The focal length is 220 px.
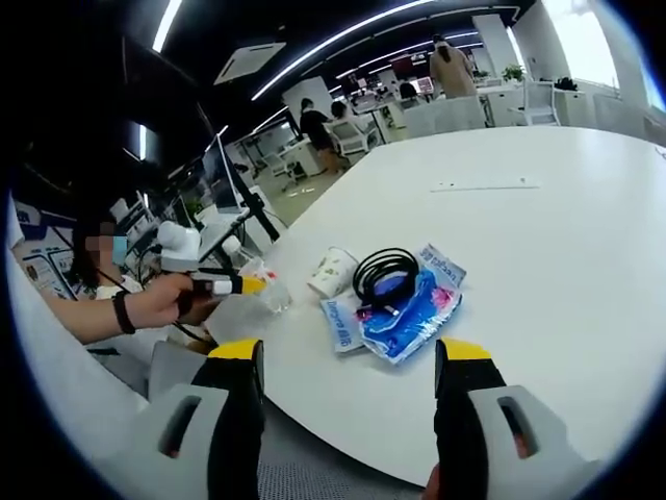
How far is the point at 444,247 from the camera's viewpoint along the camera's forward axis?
0.362 meters

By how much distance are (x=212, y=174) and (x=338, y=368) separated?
2.382 feet

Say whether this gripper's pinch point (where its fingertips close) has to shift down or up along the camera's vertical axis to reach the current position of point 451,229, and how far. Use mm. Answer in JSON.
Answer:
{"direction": "up", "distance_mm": 83}

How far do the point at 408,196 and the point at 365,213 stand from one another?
4.89 inches

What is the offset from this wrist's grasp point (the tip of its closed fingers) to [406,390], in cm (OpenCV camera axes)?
(6.3, 11.4, 8.0)

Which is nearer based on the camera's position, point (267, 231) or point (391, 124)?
point (267, 231)

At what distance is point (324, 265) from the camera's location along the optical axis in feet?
1.225

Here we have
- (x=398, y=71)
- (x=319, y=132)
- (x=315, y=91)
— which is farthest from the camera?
(x=315, y=91)

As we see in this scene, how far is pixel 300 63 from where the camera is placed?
3478mm

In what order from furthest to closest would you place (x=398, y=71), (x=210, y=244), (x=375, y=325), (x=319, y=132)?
(x=319, y=132)
(x=398, y=71)
(x=210, y=244)
(x=375, y=325)

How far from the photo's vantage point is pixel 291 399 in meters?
0.250

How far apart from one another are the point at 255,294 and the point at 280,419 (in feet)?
0.713

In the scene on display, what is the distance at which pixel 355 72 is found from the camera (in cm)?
280.2

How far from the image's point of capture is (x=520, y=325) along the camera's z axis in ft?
0.628

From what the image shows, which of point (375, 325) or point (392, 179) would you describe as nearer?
point (375, 325)

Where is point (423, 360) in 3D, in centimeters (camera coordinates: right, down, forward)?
(9.8, 14.2, 22.8)

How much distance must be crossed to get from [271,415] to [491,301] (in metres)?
0.349

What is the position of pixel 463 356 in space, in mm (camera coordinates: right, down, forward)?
(53, 50, 77)

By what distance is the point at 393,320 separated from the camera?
26.1cm

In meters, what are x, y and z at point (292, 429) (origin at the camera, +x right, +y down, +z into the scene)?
(-0.066, 0.246, 0.209)

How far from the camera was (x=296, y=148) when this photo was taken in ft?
13.916

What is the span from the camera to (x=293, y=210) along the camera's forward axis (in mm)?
3264

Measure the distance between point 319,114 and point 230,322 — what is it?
3.708 metres

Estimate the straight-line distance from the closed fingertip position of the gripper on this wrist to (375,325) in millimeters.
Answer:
147

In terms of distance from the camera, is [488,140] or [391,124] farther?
[391,124]

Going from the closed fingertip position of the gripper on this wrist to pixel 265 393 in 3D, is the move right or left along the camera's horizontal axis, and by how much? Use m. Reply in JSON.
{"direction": "left", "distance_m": 0.131}

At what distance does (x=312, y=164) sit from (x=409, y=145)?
142.79 inches
